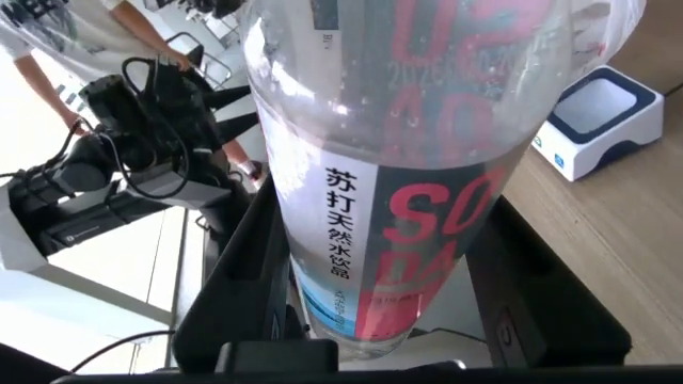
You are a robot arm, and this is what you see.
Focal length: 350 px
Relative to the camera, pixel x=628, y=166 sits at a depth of 41.9 cm.
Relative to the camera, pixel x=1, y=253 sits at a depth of 46.3 cm.
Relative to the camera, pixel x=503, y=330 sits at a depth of 8.1 cm.
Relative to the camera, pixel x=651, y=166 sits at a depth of 40.6 cm.
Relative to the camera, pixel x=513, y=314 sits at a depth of 7.6 cm.
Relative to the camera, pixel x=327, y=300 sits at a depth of 10.4 cm.
